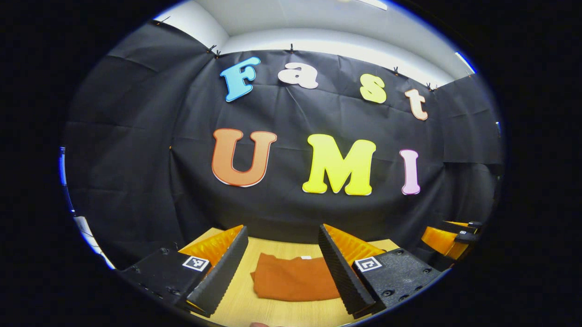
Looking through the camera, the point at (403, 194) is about sixty-two centimetres away.
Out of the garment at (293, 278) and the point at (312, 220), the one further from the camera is the point at (312, 220).
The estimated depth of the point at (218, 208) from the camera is sixty-five centimetres.
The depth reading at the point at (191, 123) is sixty-four centimetres.
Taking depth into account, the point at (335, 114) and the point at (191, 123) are seventy-five centimetres apart.
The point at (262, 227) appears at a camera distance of sixty-six centimetres.
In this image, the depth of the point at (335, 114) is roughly sixty-seven centimetres.
